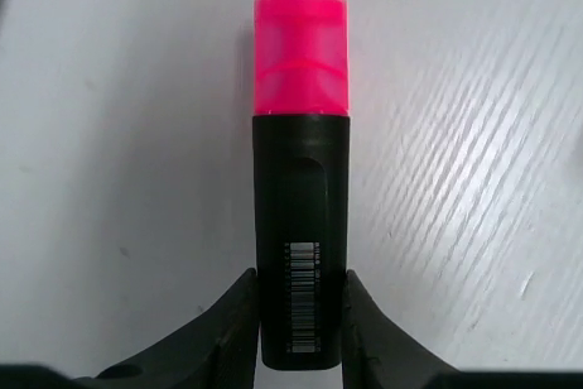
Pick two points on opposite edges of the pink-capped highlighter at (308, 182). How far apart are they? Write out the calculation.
Actual span ≈ 2.6 cm
Edges: (255, 182), (347, 182)
Span in the image = 347 - 255 = 92 px
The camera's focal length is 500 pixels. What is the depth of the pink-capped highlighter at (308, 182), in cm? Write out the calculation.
Distance from the camera = focal length · actual span / span in the image = 500 · 2.6 / 92 = 14.1 cm
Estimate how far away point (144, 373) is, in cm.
7.5
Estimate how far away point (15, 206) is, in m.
0.183
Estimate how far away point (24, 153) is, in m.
0.180
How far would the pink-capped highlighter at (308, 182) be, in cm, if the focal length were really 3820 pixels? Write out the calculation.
Distance from the camera = focal length · actual span / span in the image = 3820 · 2.6 / 92 = 108.0 cm
